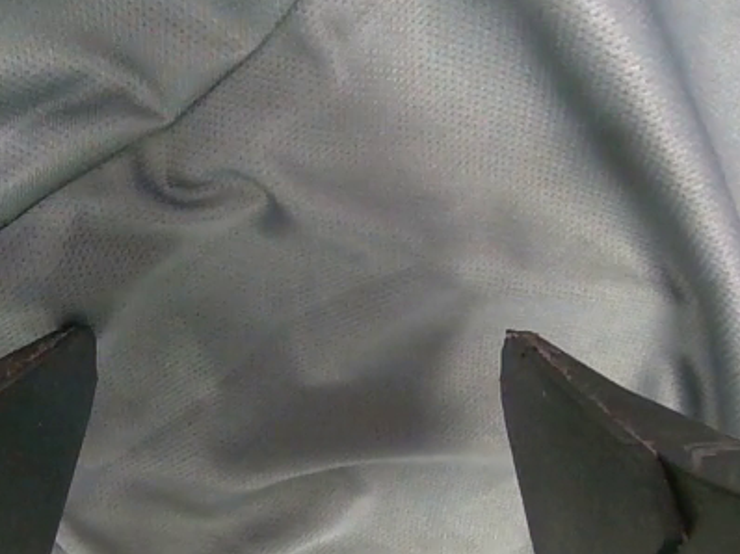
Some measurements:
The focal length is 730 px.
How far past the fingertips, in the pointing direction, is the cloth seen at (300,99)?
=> 1.4 inches
